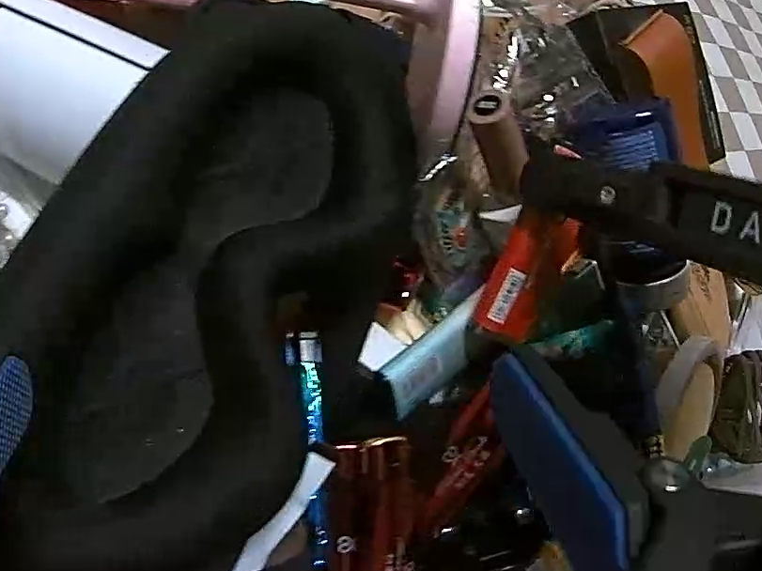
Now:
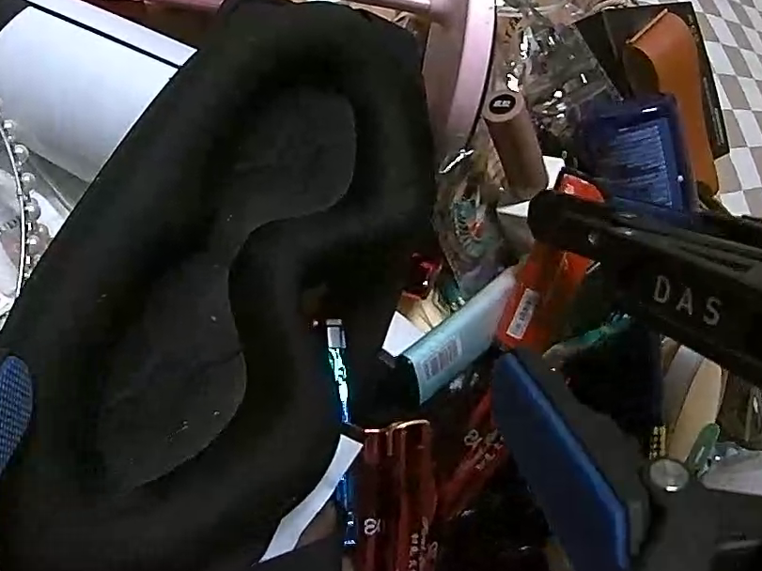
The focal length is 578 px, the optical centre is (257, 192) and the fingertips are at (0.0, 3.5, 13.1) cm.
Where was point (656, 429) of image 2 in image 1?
[653, 435]
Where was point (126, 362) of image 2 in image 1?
[98, 364]
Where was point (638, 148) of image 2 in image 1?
[631, 154]
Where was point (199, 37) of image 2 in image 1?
[174, 37]
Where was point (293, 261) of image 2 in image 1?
[269, 265]
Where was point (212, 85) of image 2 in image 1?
[186, 85]
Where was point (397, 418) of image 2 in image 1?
[375, 434]
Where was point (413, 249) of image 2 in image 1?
[395, 255]
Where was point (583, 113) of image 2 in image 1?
[574, 116]
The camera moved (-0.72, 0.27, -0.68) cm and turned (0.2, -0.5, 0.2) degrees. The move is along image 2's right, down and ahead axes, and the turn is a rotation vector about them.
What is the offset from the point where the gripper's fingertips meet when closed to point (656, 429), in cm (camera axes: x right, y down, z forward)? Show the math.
Match in image 1: (653, 435)
Lens distortion: too large to triangulate
Estimated depth ≈ 17.4 cm
Right of the camera ≈ 15.8 cm
Down from the camera ≈ 9.4 cm
Offset = (right, down, depth) − fingertips = (15.8, 9.4, 17.4) − (0.0, 3.5, 13.1) = (15.8, 5.9, 4.3) cm
Between the fingers? no
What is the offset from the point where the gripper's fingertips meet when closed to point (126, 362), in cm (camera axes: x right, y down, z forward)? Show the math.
Match in image 1: (98, 364)
Lens distortion: too large to triangulate
Estimated depth ≈ 13.9 cm
Right of the camera ≈ -3.3 cm
Down from the camera ≈ 4.3 cm
Offset = (right, down, depth) − fingertips = (-3.3, 4.3, 13.9) − (0.0, 3.5, 13.1) = (-3.3, 0.8, 0.8) cm
Between the fingers? maybe
